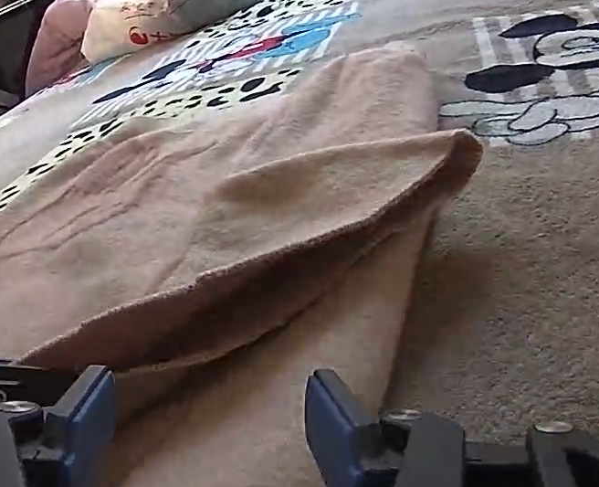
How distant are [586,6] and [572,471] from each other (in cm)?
55.5

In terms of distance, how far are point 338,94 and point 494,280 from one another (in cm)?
22.3

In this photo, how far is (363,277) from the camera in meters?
0.248

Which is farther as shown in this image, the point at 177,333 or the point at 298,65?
the point at 298,65

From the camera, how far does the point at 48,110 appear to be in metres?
0.996

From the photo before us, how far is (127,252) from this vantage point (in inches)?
14.15

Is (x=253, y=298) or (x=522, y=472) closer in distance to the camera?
(x=522, y=472)

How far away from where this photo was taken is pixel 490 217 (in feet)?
0.979

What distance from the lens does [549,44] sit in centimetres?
47.4

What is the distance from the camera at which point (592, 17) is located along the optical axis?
1.614ft

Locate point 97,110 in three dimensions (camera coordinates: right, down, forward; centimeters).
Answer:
(-25.5, -17.0, 82.6)

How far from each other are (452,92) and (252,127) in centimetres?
14.3

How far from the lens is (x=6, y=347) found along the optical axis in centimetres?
30.6

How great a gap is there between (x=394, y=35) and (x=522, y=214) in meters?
0.393

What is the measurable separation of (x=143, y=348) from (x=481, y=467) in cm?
13.8

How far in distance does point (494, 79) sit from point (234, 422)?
34.5 cm

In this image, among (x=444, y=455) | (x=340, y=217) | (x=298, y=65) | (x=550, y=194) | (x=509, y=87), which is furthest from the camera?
(x=298, y=65)

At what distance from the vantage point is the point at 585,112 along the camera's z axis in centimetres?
36.2

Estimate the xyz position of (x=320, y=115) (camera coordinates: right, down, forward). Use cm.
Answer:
(1.4, -8.2, 43.1)

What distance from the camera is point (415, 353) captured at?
23.5 cm

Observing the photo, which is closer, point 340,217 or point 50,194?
point 340,217

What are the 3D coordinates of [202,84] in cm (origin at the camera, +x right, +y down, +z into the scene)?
(-10.3, -17.2, 71.5)

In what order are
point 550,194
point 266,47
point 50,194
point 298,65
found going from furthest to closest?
point 266,47 > point 298,65 > point 50,194 > point 550,194
